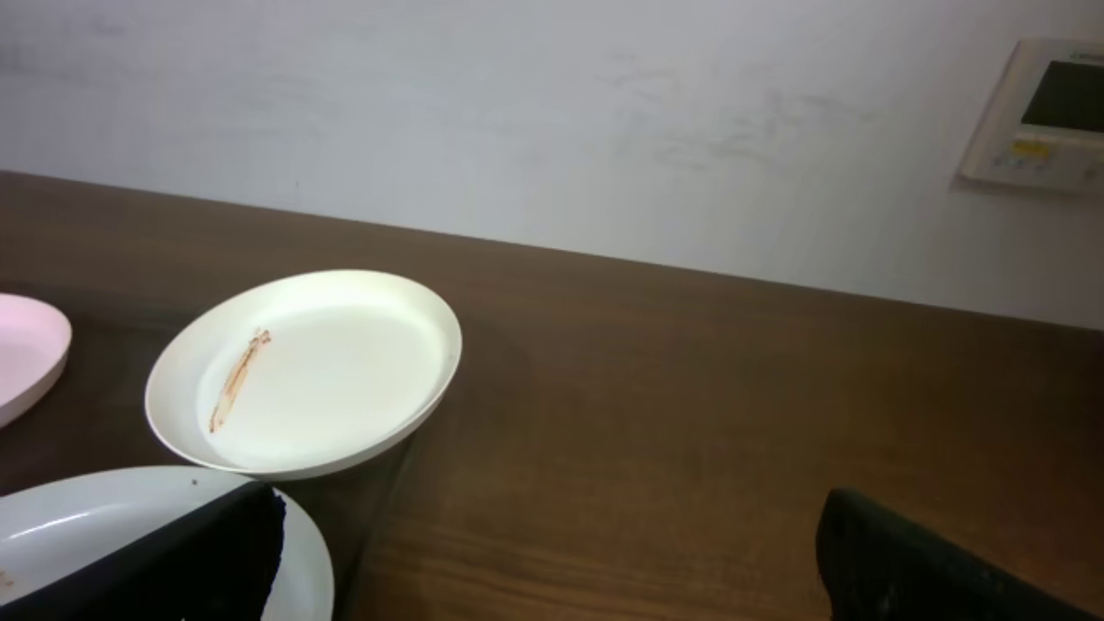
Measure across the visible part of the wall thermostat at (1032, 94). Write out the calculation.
Physical size ≈ 13.5 cm
Edge pixels: (1032, 40), (1032, 187)
Size in pixels = 187 - 40 = 147 px
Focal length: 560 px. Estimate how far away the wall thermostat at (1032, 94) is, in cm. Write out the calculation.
Distance from the camera = focal length × physical size / size in pixels = 560 × 13.5 / 147 = 51.4 cm
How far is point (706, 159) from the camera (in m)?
0.572
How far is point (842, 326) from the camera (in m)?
0.547
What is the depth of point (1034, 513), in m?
0.349
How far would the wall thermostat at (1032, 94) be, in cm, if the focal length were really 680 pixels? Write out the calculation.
Distance from the camera = focal length × physical size / size in pixels = 680 × 13.5 / 147 = 62.4 cm
